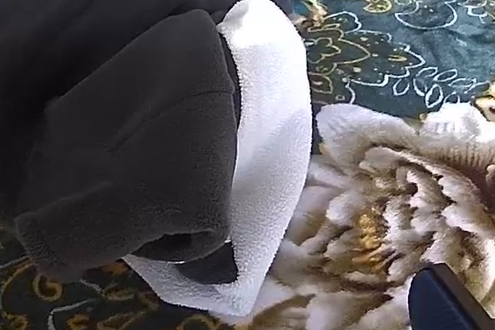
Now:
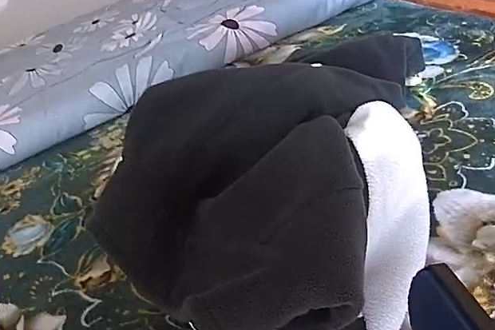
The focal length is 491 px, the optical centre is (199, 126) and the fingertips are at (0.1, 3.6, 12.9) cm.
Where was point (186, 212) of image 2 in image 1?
[32, 115]
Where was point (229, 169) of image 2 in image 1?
[81, 65]
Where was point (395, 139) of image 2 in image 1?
[276, 40]
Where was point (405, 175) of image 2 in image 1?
[285, 82]
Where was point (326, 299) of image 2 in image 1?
[182, 223]
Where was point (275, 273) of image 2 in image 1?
[119, 190]
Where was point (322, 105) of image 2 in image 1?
out of view
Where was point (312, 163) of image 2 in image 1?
[174, 60]
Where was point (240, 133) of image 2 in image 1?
[96, 24]
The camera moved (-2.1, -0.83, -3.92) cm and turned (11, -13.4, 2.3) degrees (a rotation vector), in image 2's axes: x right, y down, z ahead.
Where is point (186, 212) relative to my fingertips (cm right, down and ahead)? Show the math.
Match in image 1: (32, 115)
Lens distortion: too large to triangulate
Depth by eye ≈ 31.6 cm
Right of the camera = (x - centre x) * depth / focal length = (186 - 199) * 31.6 / 491 = -0.8 cm
Down from the camera = (y - centre y) * depth / focal length = (212 - 126) * 31.6 / 491 = 5.5 cm
Offset = (right, down, depth) - fingertips = (-0.8, 5.5, 31.6) - (0.1, 3.6, 12.9) = (-0.9, 1.9, 18.7) cm
Would the fingertips close on that exact spot? no
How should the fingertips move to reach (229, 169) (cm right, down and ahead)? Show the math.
Match in image 1: (81, 65)
Lens distortion: too large to triangulate
Depth by eye ≈ 31.7 cm
Right of the camera = (x - centre x) * depth / focal length = (229 - 199) * 31.7 / 491 = 1.9 cm
Down from the camera = (y - centre y) * depth / focal length = (169 - 126) * 31.7 / 491 = 2.8 cm
Offset = (right, down, depth) - fingertips = (1.9, 2.8, 31.7) - (0.1, 3.6, 12.9) = (1.8, -0.8, 18.8) cm
Would the fingertips close on that exact spot? no
